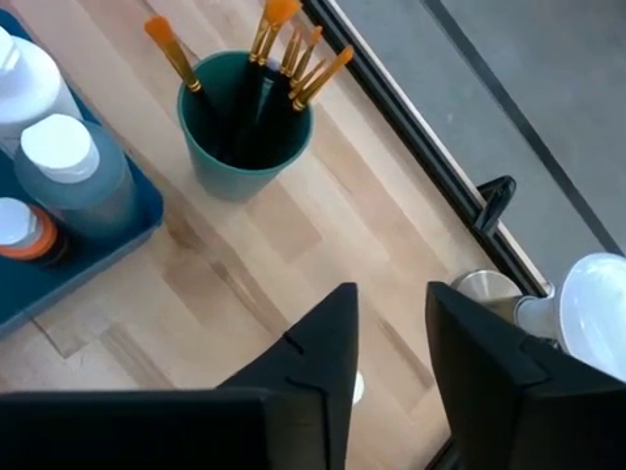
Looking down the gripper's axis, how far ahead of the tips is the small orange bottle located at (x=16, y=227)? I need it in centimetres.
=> About 12.3 centimetres along the axis.
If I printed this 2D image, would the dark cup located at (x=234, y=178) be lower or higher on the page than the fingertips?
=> The dark cup located at (x=234, y=178) is higher in the 2D image.
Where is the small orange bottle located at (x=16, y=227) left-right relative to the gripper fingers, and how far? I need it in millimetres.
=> Something like 202 millimetres to the left.
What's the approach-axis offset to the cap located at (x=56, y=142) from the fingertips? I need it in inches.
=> Roughly 3.9 inches ahead of the tips.
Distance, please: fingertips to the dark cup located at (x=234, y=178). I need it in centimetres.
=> Around 20.2 centimetres to the dark cup located at (x=234, y=178).
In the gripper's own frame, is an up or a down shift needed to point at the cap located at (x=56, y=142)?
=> To aim directly at the cap located at (x=56, y=142), the end effector must shift, in its own frame, up.
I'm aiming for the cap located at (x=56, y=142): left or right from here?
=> Left for the cap located at (x=56, y=142).
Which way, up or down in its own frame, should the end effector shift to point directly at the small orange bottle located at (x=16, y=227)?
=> For pointing at the small orange bottle located at (x=16, y=227), the required vertical shift in the end effector's frame is down.
